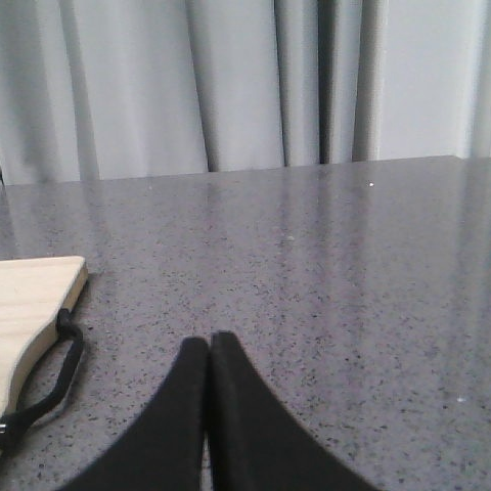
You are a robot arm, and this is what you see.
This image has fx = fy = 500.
Question: In the wrist cam view, is the black handle at pixel column 13, row 425 up or down from where the gripper points, and by how much?
Answer: Nudge it 8.9 centimetres down.

Question: Sideways distance, fingertips to the black handle at pixel column 13, row 425?
Answer: Best guess: 9.0 centimetres to the left.

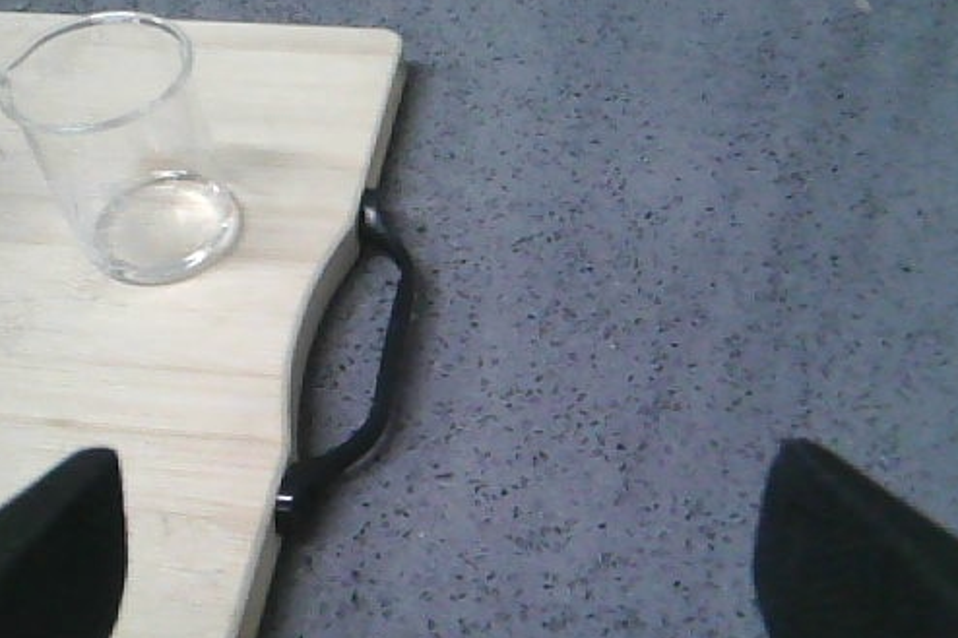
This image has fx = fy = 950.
Question: Sideways distance, fingertips to the black handle at pixel column 305, row 481?
Answer: Best guess: 3.6 centimetres to the left.

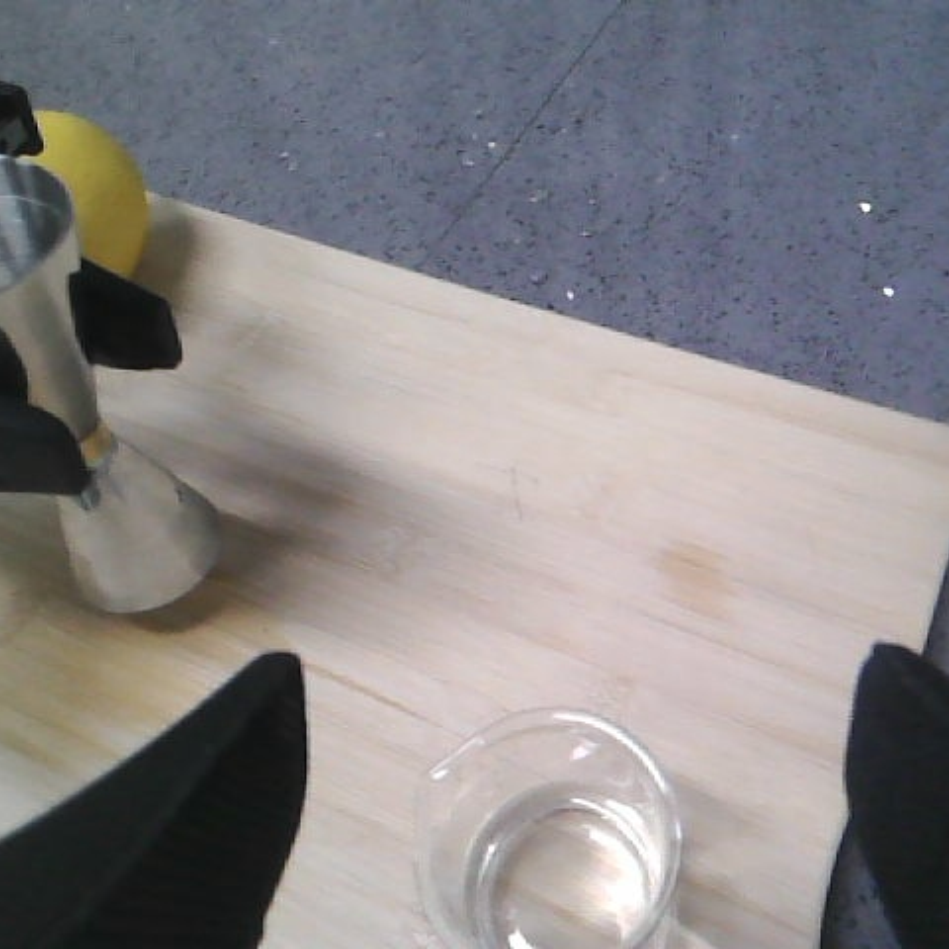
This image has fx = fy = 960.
Question: Sideways distance, fingertips to the jigger at pixel column 42, row 315?
Answer: Best guess: 10.4 centimetres to the left.

